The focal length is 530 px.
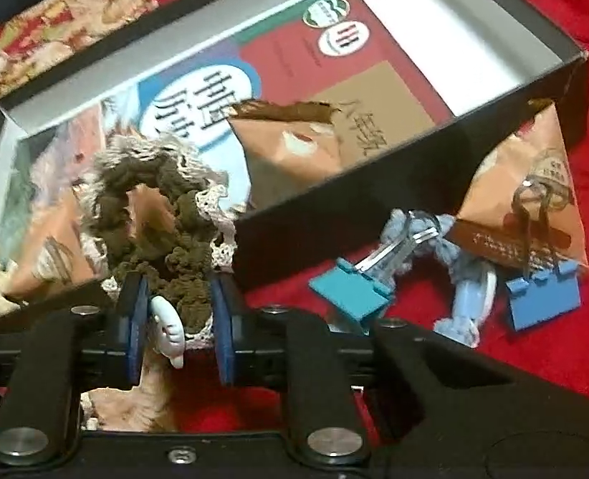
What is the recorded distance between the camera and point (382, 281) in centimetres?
18.6

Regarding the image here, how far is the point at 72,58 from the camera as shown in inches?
13.35

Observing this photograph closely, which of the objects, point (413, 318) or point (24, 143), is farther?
point (24, 143)

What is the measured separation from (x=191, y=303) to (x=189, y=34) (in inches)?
10.06

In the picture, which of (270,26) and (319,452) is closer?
(319,452)

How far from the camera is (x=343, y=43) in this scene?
0.29 m

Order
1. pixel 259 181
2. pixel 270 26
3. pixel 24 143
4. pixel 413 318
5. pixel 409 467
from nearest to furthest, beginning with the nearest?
1. pixel 409 467
2. pixel 413 318
3. pixel 259 181
4. pixel 270 26
5. pixel 24 143

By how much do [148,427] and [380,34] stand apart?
0.23m

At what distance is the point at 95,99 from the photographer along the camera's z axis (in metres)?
0.35

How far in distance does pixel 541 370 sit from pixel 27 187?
0.31m

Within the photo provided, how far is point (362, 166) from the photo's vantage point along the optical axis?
18.2cm

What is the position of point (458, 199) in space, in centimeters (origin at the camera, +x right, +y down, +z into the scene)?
(6.4, -1.4, 20.1)

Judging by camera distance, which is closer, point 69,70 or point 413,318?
point 413,318

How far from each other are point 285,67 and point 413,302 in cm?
16.6

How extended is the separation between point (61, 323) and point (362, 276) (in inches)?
4.27

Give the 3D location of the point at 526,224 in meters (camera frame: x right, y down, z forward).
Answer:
(0.073, -0.002, 0.156)

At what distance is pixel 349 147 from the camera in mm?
239

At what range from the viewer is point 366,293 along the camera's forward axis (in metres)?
0.17

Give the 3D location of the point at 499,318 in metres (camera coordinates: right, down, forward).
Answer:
(0.069, 0.028, 0.169)

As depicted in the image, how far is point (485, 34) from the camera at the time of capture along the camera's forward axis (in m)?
0.25

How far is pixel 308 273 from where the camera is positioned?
211 millimetres

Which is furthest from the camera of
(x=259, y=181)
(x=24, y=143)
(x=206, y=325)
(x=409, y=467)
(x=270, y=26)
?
(x=24, y=143)
